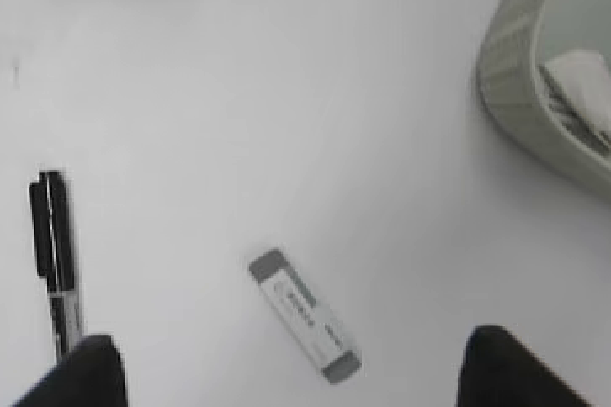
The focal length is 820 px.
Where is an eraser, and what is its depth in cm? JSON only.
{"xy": [308, 318], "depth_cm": 33.2}
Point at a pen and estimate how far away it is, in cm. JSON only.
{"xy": [54, 251], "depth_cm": 31.9}
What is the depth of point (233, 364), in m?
0.340
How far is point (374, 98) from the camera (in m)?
0.337
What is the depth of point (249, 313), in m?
0.339
